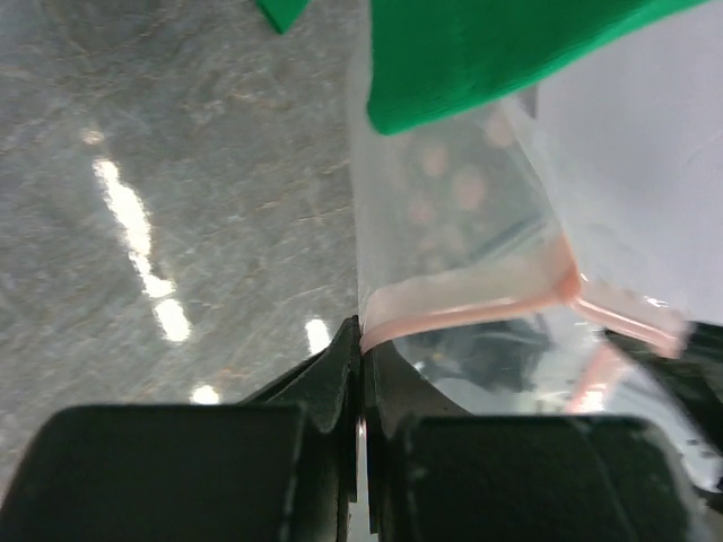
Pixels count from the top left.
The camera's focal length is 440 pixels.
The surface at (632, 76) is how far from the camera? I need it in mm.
Around 558 millimetres.

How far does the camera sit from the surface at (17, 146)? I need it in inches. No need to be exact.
Around 10 inches.

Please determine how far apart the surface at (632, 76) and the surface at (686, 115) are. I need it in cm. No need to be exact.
Around 8 centimetres.

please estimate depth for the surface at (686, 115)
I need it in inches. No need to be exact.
Around 21 inches.

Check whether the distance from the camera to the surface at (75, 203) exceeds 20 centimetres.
Yep.

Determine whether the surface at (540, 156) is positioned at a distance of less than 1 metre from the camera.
Yep.

